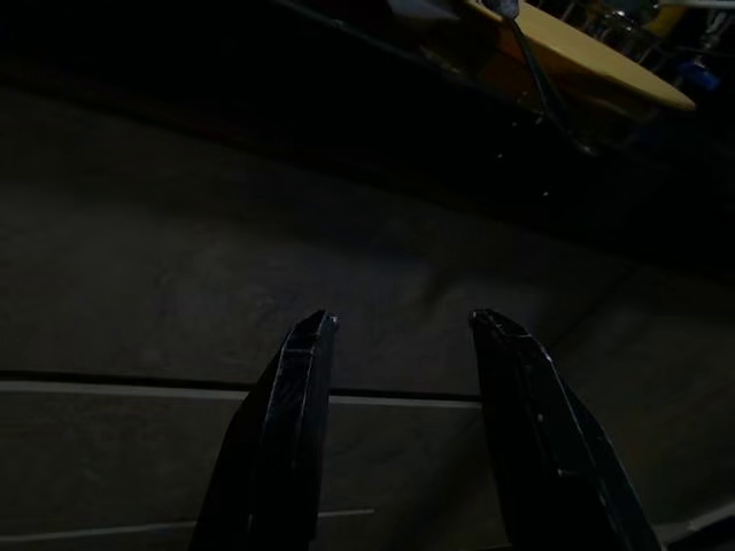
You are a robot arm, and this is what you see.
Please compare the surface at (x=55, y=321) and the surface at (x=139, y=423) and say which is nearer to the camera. the surface at (x=55, y=321)
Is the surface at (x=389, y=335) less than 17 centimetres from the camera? no
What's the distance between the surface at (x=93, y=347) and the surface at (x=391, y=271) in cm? about 18.4 centimetres
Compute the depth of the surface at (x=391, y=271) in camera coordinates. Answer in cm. about 28.8 centimetres
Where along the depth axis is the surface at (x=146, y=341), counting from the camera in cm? about 28.4 centimetres
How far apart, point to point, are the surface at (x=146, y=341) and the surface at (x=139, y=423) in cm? about 8.0 centimetres
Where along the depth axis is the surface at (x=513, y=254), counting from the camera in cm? about 30.3 centimetres
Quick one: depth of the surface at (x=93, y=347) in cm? about 27.8 centimetres
